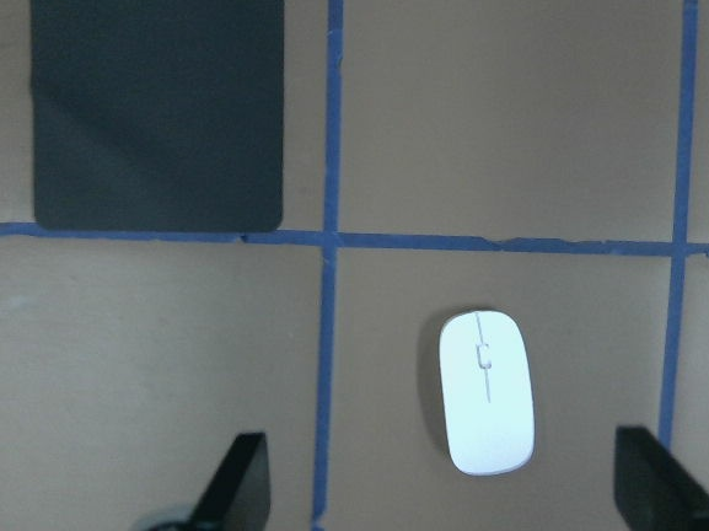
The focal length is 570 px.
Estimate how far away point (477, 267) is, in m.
0.388
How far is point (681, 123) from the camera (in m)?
0.385
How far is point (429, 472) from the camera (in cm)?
39.7
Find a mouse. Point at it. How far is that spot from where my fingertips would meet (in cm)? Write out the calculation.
Where the fingertips would meet: at (437, 441), depth ~ 16.0 cm
Mouse: at (484, 368), depth ~ 36.9 cm
Ahead = object depth - fingertip depth = 36.9 - 16.0 = 20.9 cm
Right of the fingertips ~ 4.6 cm
Down from the fingertips ~ 2.8 cm
Distance = sqrt(ahead**2 + right**2 + down**2) = sqrt(20.9**2 + 4.6**2 + 2.8**2) = 21.6 cm
